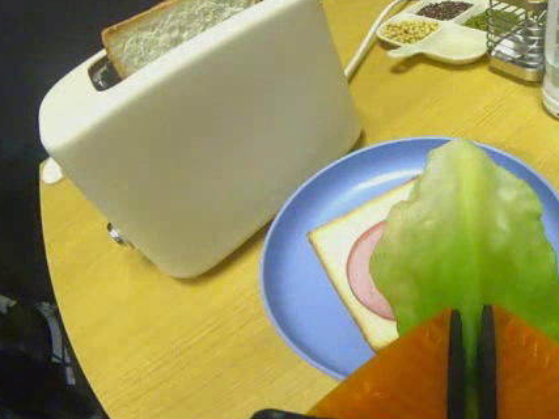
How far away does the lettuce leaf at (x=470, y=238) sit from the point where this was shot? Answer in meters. 0.138 meters
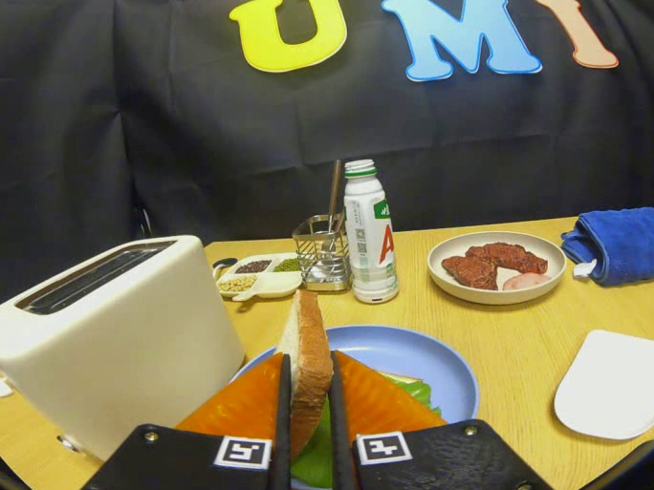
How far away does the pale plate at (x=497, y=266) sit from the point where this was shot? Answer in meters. 0.425 meters
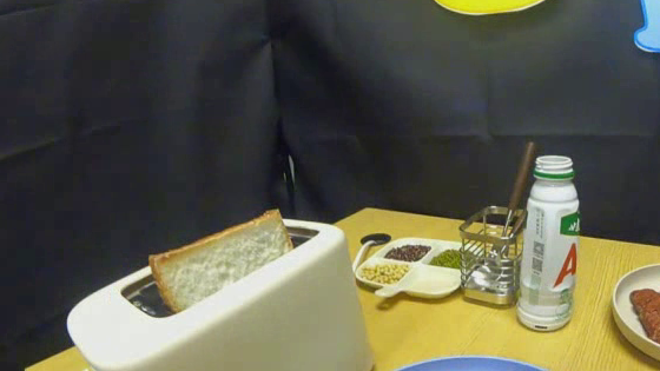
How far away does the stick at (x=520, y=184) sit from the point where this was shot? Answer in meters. 0.457 meters
